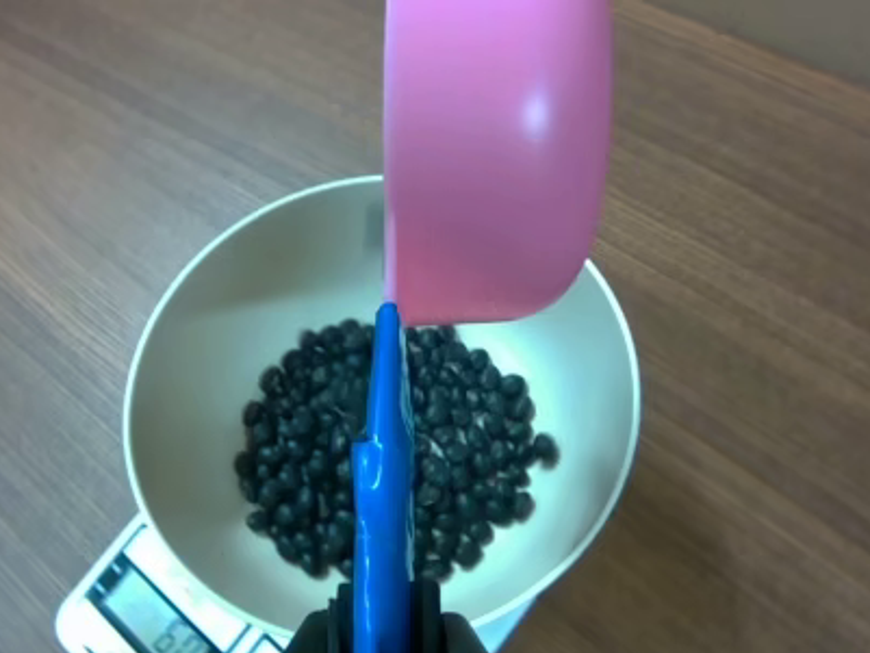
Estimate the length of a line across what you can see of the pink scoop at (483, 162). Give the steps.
Physical size ≈ 3.7 cm
Edges: (385, 162), (606, 162)
Size in the image = 606 − 385 = 221 px
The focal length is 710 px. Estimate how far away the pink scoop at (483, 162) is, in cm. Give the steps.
Depth = focal length × physical size ÷ size in the image = 710 × 3.7 ÷ 221 = 11.9 cm
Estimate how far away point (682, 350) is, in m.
0.33
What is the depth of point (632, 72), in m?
0.40
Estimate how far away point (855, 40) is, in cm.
38.7
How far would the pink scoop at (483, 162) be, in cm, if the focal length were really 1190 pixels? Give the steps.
Depth = focal length × physical size ÷ size in the image = 1190 × 3.7 ÷ 221 = 19.9 cm
